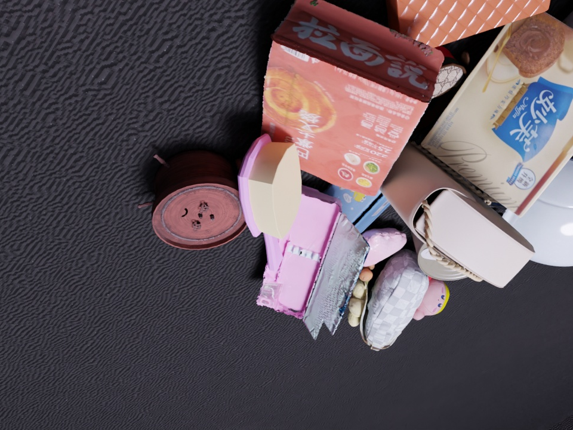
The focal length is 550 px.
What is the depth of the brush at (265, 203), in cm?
70.2
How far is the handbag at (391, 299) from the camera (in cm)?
97.1
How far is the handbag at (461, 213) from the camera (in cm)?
71.1
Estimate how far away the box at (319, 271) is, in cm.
81.1
